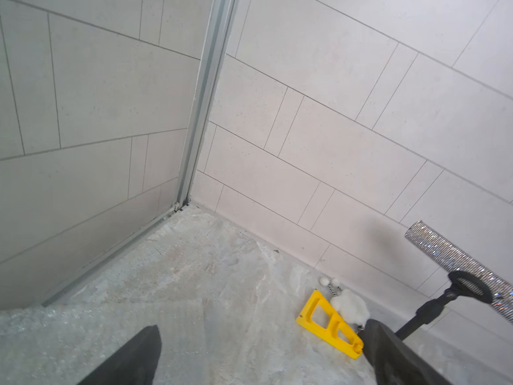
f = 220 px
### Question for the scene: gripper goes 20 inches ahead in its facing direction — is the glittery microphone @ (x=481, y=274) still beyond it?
no

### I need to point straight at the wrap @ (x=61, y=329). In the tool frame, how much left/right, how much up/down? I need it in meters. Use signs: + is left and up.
(0.239, -0.148)

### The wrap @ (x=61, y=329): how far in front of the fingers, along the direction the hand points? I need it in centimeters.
10.3

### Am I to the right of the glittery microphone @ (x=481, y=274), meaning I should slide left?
no

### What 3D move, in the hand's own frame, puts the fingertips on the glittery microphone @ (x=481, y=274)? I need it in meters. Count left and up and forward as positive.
(-0.341, -0.166, 0.203)

